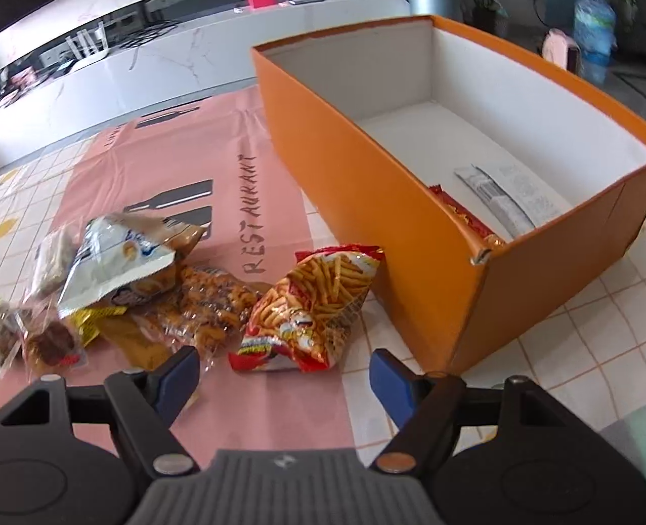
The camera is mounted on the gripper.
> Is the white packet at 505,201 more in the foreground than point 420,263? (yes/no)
no
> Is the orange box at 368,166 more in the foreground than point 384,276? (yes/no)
yes
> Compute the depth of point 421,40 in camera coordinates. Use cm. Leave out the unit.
36.3
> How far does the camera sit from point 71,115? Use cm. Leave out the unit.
142.7
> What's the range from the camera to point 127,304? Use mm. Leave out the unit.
240
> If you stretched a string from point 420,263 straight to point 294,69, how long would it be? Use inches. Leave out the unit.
10.1
